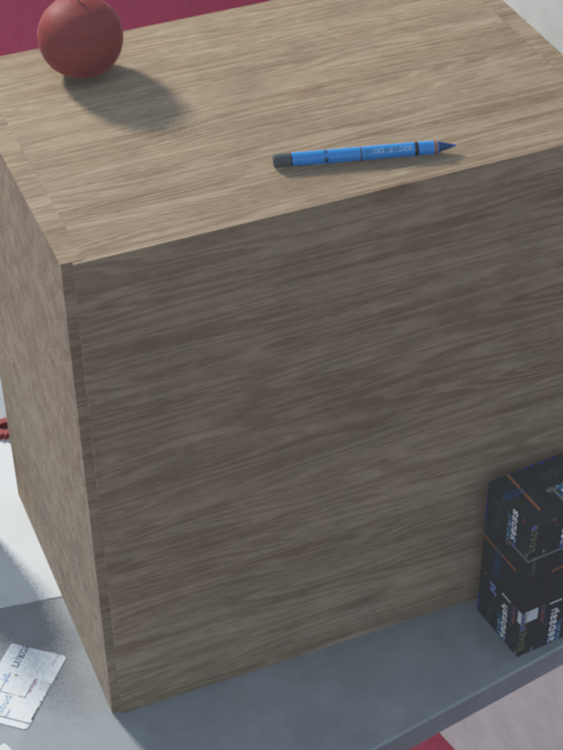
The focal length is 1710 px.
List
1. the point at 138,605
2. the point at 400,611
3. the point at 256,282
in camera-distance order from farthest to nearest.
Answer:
the point at 400,611
the point at 138,605
the point at 256,282

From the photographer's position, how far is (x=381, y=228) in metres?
1.26

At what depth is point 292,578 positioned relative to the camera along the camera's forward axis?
1.46 meters

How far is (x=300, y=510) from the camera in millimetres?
1412

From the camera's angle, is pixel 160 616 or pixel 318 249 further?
pixel 160 616

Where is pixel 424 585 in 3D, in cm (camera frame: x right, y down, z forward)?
(12.8, 18.9, 153.6)

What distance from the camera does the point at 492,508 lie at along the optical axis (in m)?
1.47

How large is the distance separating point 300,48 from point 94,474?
39.0cm

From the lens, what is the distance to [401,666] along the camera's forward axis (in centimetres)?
151.7

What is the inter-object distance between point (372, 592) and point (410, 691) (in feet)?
0.30

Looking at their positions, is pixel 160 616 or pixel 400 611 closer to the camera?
pixel 160 616

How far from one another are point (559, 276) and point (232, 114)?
29.1cm

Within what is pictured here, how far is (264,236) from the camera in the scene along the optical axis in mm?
1223

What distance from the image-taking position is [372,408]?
137.2cm

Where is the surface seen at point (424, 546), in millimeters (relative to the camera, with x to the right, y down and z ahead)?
(125, 151, 1503)

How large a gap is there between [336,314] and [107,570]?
28.0 cm

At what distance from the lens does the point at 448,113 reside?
1.32 m

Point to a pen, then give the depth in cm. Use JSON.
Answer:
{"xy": [359, 153], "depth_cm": 126.2}
